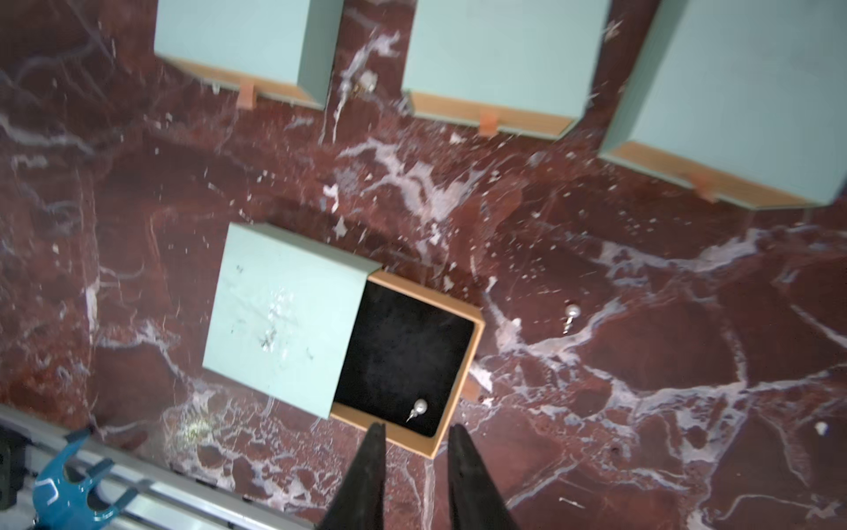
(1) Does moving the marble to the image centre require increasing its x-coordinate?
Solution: no
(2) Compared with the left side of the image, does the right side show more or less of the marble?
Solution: more
